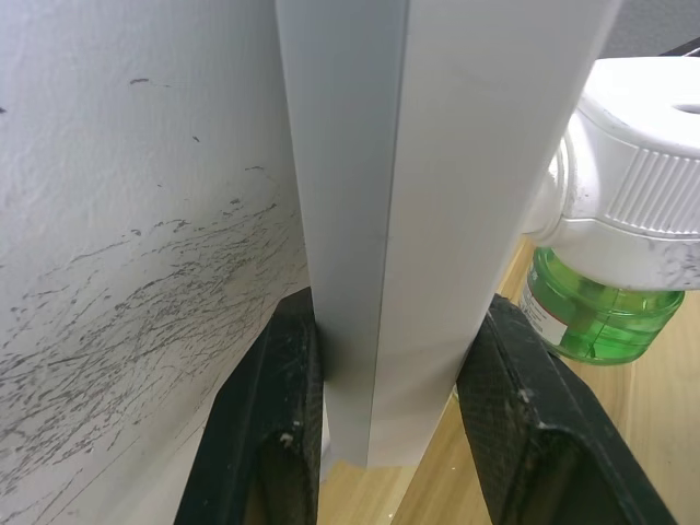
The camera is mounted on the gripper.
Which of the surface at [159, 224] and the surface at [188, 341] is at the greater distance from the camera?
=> The surface at [188, 341]
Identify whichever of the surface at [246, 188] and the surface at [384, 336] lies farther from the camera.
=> The surface at [246, 188]
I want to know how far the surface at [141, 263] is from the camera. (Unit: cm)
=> 7.8 centimetres
